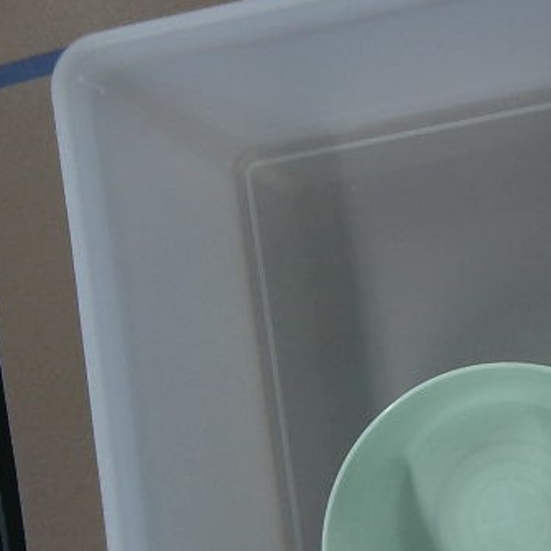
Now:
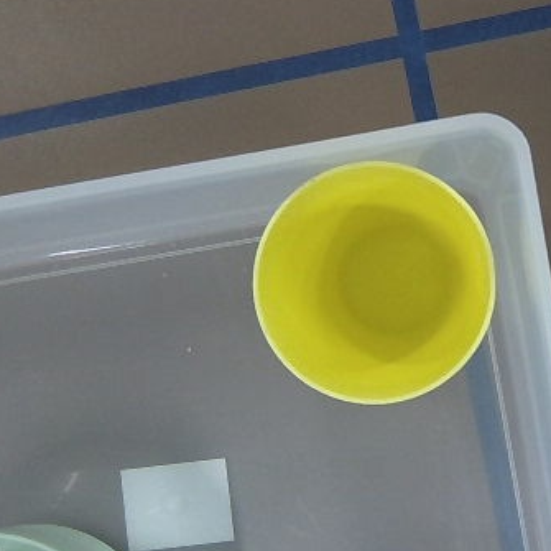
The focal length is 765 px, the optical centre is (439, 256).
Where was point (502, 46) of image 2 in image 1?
out of view
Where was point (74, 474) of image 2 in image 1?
[537, 332]
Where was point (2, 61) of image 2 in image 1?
out of view
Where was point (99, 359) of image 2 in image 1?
out of view
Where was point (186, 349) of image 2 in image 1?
out of view
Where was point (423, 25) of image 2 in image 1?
out of view
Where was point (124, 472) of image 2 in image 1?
out of view
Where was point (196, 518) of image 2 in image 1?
out of view
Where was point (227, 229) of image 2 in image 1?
out of view
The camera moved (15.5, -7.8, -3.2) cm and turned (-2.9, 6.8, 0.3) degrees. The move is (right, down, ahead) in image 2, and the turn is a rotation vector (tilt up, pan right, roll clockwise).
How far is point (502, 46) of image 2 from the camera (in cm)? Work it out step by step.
Same point in image 1: out of view, so can't triangulate
Estimated depth ≈ 32.9 cm
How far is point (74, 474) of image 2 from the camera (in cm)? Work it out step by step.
Same point in image 1: (537, 332)
Lens distortion: small
With the camera's turn undone = (537, 332) rotated by (2.9, -6.8, -0.3) degrees = (446, 292)
Shift in x = 446 - 74 = 372 px
Pixels from centre = 446 - 439 = 7 px
Depth = (focal length * move right - pixels from centre * move ahead) / shift = (765 * 15.5 - 7 * (-3.2)) / 372 = (11857.5 - (-22.4)) / 372 = 11879.9 / 372 = 31.9 cm
